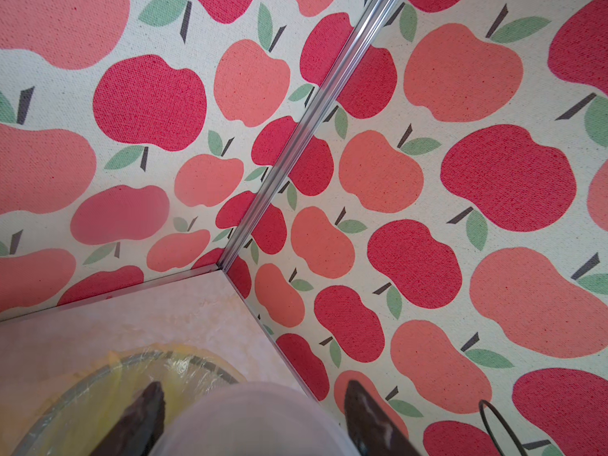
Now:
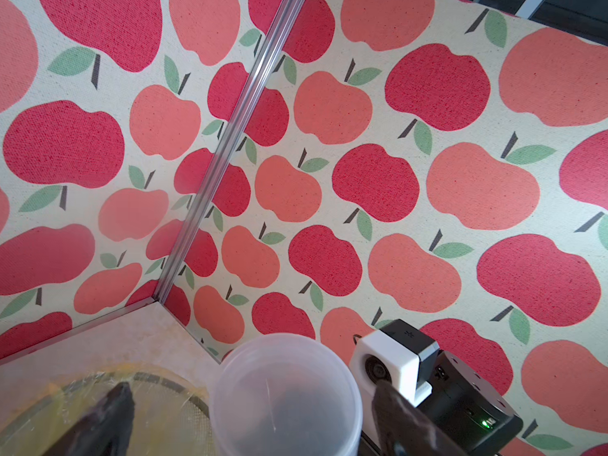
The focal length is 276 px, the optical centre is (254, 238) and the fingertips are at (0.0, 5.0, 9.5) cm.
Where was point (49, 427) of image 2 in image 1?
[105, 396]
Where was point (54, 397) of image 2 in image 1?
[112, 368]
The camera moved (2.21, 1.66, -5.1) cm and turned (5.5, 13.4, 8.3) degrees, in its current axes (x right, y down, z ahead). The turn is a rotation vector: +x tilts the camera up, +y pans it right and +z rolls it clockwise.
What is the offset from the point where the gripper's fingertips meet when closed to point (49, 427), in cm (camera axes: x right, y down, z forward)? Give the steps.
In image 1: (105, 396)
Lens distortion: small
Corrected for the turn = (105, 396) rotated by (-5.5, -13.4, -8.3) degrees = (27, 497)
Shift in y = 497 - 427 = 70 px
Pixels from centre = 497 - 238 = 259 px
Depth = (focal length × move down - pixels from centre × move ahead) / shift = (276 × 1.66 - 259 × (-5.1)) / 70 = (458.16 - (-1320.9)) / 70 = 1779.06 / 70 = 25.4 cm
Right of the camera ≈ -18.9 cm
Down from the camera ≈ 16.3 cm
Offset = (right, down, depth) - fingertips = (-18.9, 16.3, 25.4) - (0.0, 5.0, 9.5) = (-18.9, 11.3, 15.9) cm
Between the fingers? no
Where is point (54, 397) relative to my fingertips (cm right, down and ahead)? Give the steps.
In image 1: (112, 368)
Lens distortion: small
Corrected for the turn = (112, 368) rotated by (-5.5, -13.4, -8.3) degrees = (34, 457)
Shift in y = 457 - 397 = 60 px
Pixels from centre = 457 - 238 = 219 px
Depth = (focal length × move down - pixels from centre × move ahead) / shift = (276 × 1.66 - 219 × (-5.1)) / 60 = (458.16 - (-1116.9)) / 60 = 1575.06 / 60 = 26.3 cm
Right of the camera ≈ -19.1 cm
Down from the camera ≈ 14.2 cm
Offset = (right, down, depth) - fingertips = (-19.1, 14.2, 26.3) - (0.0, 5.0, 9.5) = (-19.1, 9.2, 16.8) cm
Between the fingers? no
